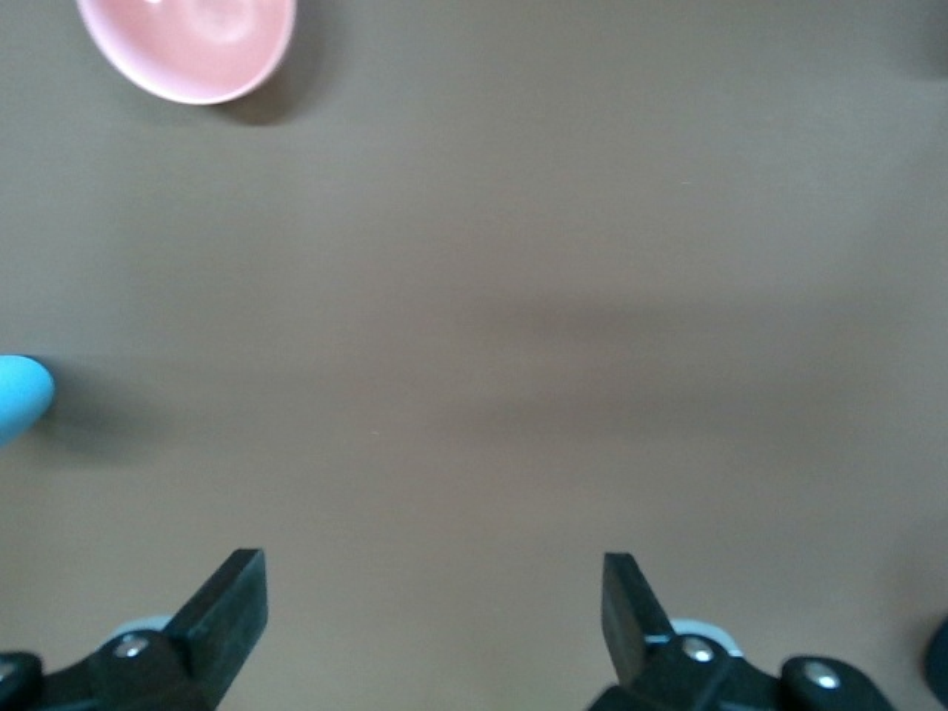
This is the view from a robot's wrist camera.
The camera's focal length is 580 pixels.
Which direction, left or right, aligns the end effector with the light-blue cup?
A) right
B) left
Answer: B
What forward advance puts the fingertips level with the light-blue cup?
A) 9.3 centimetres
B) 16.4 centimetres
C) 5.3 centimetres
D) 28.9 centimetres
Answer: D
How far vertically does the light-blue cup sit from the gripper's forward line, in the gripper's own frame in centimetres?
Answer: 0.2 centimetres up
